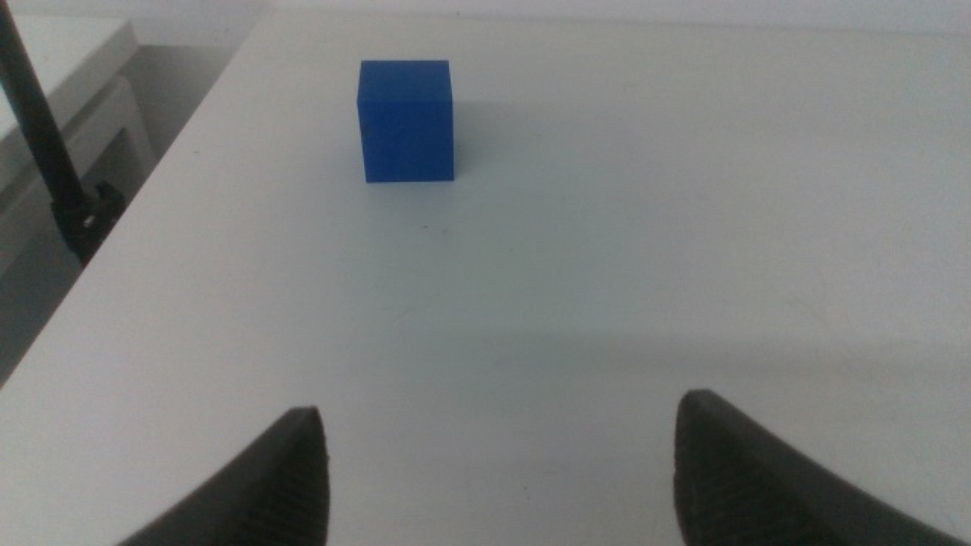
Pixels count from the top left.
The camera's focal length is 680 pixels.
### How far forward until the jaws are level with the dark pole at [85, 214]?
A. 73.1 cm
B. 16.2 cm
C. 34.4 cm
C

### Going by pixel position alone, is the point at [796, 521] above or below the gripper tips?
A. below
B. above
A

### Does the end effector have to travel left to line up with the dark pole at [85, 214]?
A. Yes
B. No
A

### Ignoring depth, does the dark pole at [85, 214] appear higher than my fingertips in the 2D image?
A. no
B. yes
B

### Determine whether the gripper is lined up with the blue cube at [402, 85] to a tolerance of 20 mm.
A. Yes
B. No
B

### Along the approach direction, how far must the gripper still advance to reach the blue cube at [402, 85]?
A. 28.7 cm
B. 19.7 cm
A

